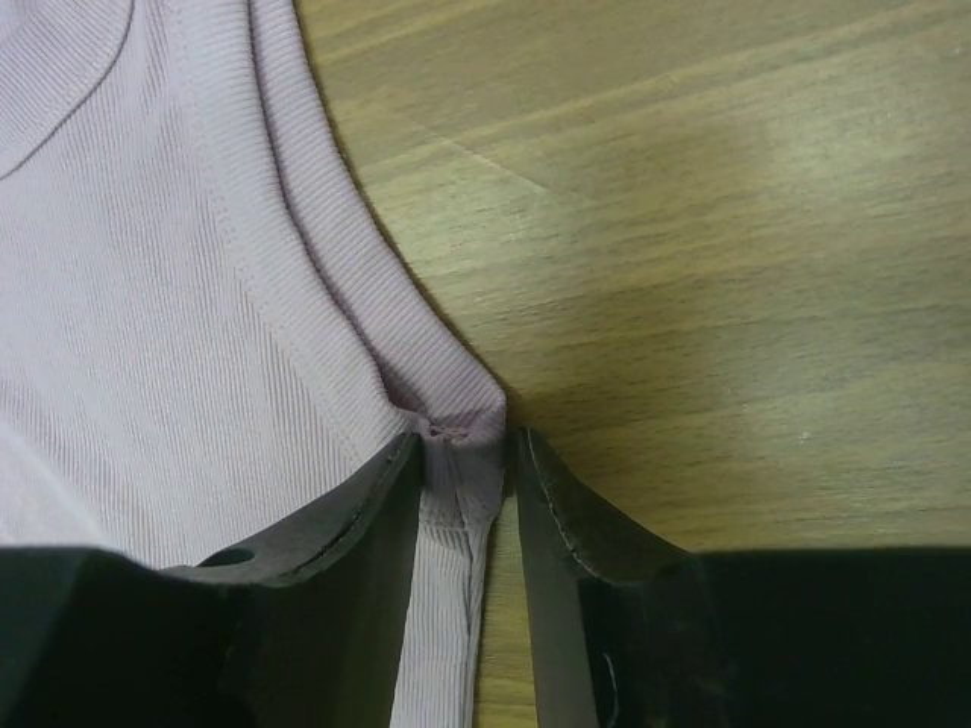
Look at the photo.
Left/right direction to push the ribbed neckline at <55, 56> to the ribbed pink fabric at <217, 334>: right.
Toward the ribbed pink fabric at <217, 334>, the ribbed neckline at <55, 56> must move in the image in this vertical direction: down.
